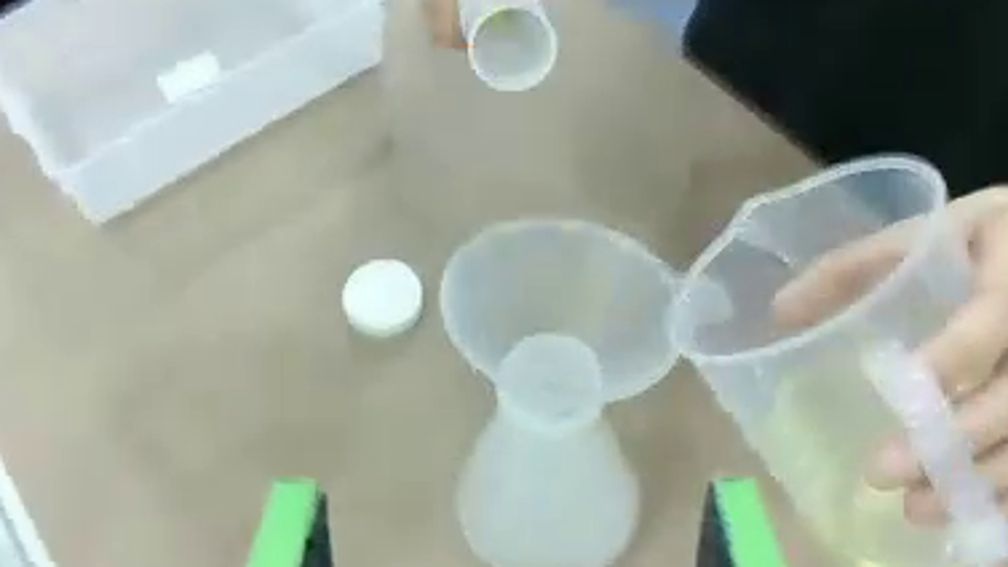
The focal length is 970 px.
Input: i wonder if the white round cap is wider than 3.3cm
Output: Yes.
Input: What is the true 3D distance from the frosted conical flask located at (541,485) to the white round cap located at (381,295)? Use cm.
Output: 20cm.
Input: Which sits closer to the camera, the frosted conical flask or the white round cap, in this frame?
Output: The frosted conical flask.
